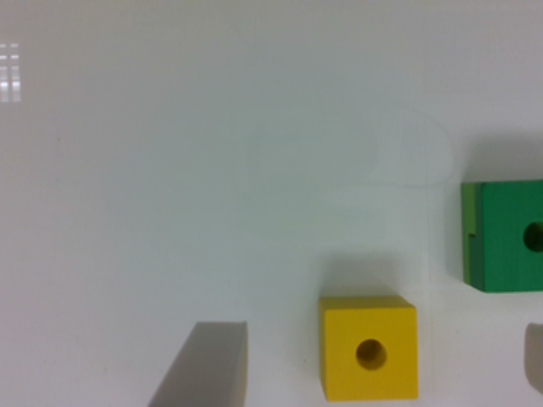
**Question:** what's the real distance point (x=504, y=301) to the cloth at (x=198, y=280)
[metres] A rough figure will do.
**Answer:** no cloth in this image

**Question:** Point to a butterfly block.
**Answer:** no butterfly block in view

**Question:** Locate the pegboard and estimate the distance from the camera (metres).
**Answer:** no pegboard in view

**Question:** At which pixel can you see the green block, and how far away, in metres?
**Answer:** (x=506, y=234), 0.26 m

